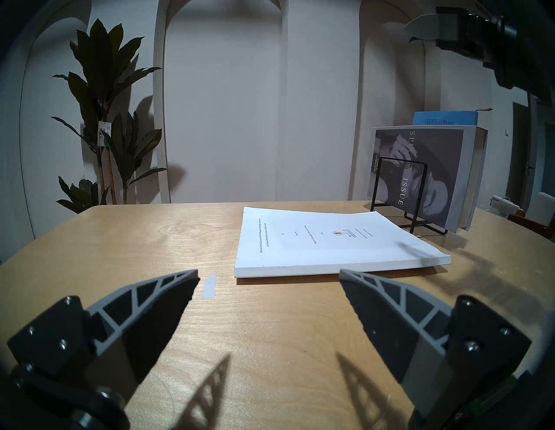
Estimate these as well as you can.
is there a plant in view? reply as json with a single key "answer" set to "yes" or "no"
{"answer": "yes"}
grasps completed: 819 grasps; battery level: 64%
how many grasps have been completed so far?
819 grasps
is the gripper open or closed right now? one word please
open
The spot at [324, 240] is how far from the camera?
32.8 cm from the camera.
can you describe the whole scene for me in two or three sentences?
a light wooden table has a thick white stack of paper or book lying flat in the middle, with a dark-covered book standing upright by a black wire stand on the right. there's a tall leafy plant at the back left, in front of a pale wall with arched panels. the two dark gripper fingers show at the bottom of the view.
